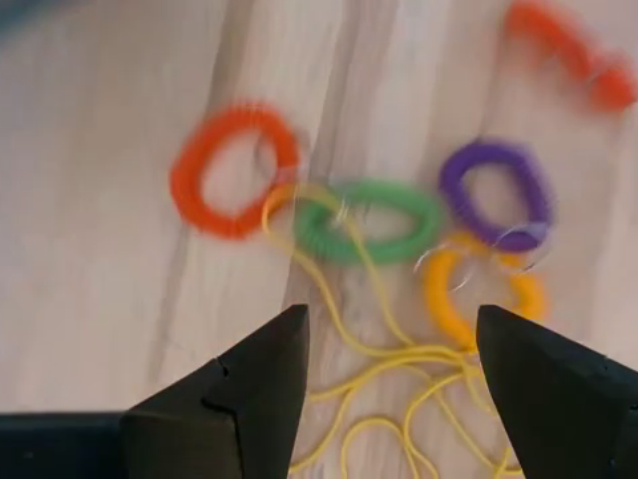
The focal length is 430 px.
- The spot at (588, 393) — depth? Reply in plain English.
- 6.1 centimeters, roughly.
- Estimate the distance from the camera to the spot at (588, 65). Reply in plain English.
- Maybe 18.8 centimeters.
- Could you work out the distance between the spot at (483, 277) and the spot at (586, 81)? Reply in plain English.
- About 10.5 centimeters, straight-line.
